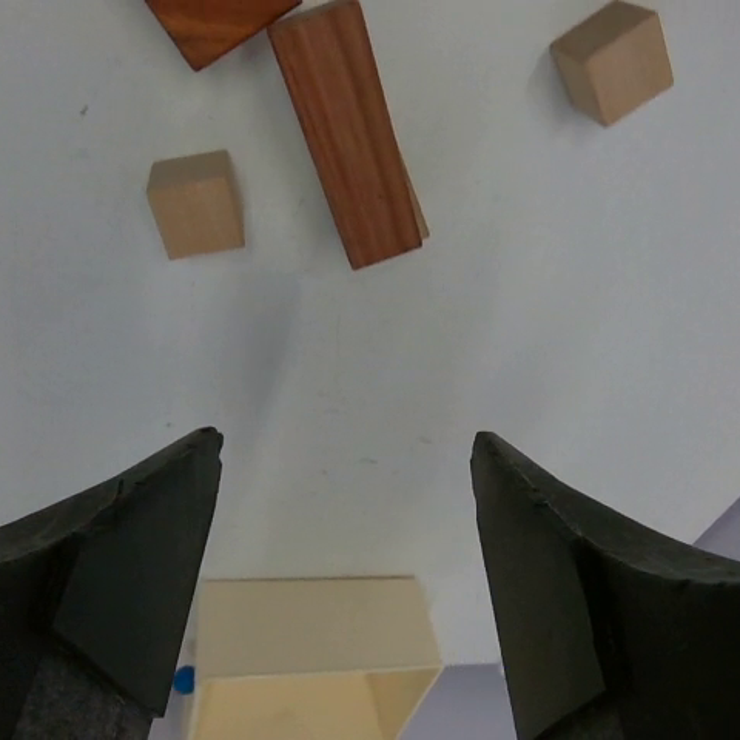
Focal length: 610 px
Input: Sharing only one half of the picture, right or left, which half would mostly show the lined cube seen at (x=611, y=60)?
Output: right
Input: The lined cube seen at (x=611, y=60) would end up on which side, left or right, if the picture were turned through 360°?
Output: right
